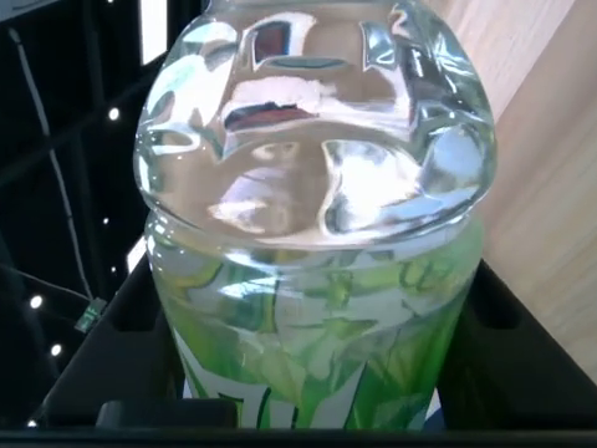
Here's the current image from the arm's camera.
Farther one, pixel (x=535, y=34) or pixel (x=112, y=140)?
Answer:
Pixel (x=112, y=140)
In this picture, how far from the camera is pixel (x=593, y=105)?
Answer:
0.27 metres
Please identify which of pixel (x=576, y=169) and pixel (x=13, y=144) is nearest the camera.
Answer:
Pixel (x=576, y=169)
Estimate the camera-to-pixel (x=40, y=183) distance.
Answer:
2.69 metres
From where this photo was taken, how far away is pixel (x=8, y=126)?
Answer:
2.35 metres
